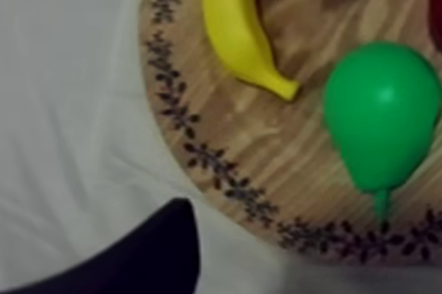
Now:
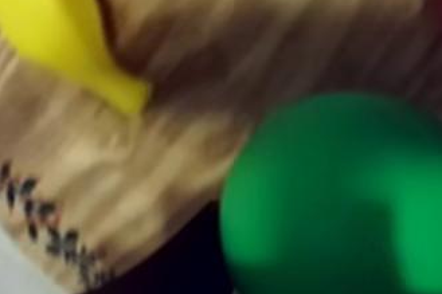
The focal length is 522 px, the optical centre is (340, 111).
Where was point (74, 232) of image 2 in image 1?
[246, 179]
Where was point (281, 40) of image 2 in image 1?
hidden
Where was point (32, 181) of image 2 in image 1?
[221, 152]
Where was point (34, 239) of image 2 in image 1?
[218, 189]
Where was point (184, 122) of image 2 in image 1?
[314, 107]
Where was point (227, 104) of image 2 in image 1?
hidden
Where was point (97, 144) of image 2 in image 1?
[264, 124]
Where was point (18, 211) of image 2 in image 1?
[209, 171]
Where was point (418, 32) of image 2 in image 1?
[428, 44]
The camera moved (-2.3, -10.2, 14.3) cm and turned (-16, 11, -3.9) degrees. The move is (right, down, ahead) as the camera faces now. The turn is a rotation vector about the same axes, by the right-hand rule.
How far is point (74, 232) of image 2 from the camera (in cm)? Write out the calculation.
In image 1: (246, 179)
Lens distortion: too large to triangulate
Depth by eye ≈ 17.8 cm
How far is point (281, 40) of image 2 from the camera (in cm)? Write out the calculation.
In image 1: hidden, so can't triangulate
Depth by eye ≈ 15.9 cm
